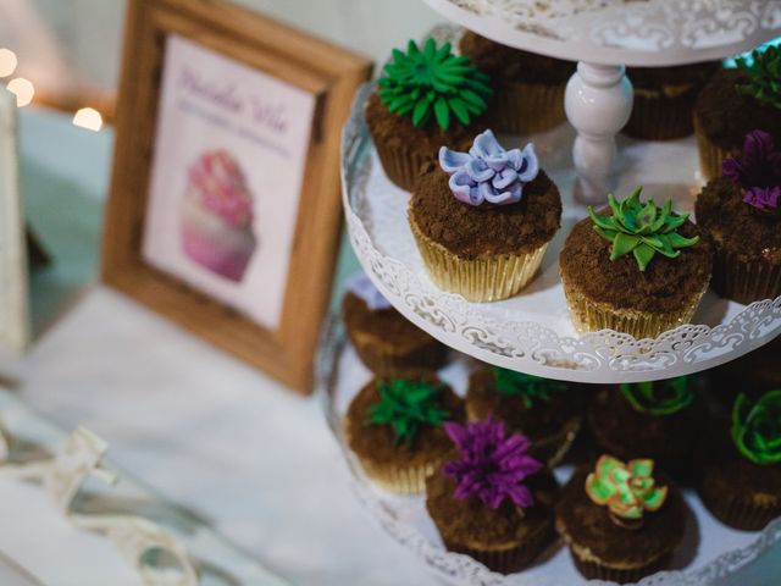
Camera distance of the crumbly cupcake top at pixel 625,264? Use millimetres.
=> 794 millimetres
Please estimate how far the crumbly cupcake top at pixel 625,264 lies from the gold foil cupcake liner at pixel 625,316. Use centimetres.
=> 2.5 centimetres
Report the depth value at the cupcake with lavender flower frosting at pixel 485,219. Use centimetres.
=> 81.7 centimetres
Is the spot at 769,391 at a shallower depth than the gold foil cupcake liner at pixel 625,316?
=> no
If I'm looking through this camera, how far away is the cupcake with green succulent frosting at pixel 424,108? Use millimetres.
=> 860 millimetres
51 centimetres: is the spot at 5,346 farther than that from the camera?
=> yes
